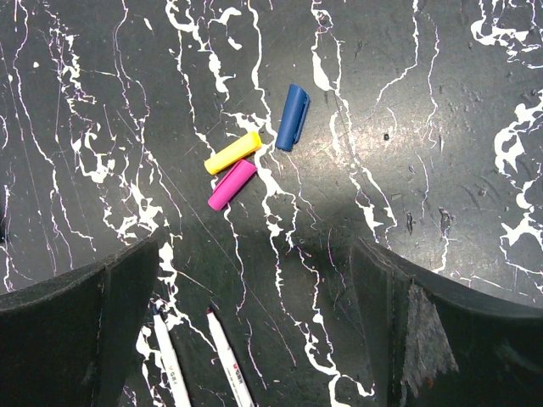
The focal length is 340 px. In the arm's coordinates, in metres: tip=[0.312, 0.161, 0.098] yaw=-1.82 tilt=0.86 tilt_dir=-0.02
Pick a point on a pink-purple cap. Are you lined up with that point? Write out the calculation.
Pink-purple cap: pixel (242, 171)
Where the gripper would land if lowered straight down: (288, 224)
Error right in the picture ≈ -0.030 m
Error up in the picture ≈ 0.037 m
Picture right, in the arm's axes = (cos(yaw), sin(yaw)) = (cos(-1.82), sin(-1.82)) = (-0.247, -0.969)
Picture up, in the arm's axes = (-sin(yaw), cos(yaw)) = (0.969, -0.247)
Move = error right · picture right + error up · picture up = -0.030 · (-0.247, -0.969) + 0.037 · (0.969, -0.247) = (0.043, 0.020) m
Goal = tip + move = (0.312, 0.161) + (0.043, 0.020) = (0.355, 0.181) m
Length of the move = √(0.043² + 0.020²) = 0.047 m
Lined up (within 0.02 m)? 0.047 ≥ 0.02, so no
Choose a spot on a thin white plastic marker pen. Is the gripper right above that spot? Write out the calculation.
Thin white plastic marker pen: pixel (231, 366)
Where the gripper would land if lowered straight down: (288, 224)
Error right in the picture ≈ -0.040 m
Error up in the picture ≈ -0.103 m
Picture right, in the arm's axes = (cos(yaw), sin(yaw)) = (cos(-1.82), sin(-1.82)) = (-0.247, -0.969)
Picture up, in the arm's axes = (-sin(yaw), cos(yaw)) = (0.969, -0.247)
Move = error right · picture right + error up · picture up = -0.040 · (-0.247, -0.969) + (-0.103) · (0.969, -0.247) = (-0.090, 0.064) m
Goal = tip + move = (0.312, 0.161) + (-0.090, 0.064) = (0.222, 0.225) m
Length of the move = √((-0.090)² + 0.064²) = 0.110 m
Lined up (within 0.02 m)? 0.110 ≥ 0.02, so no
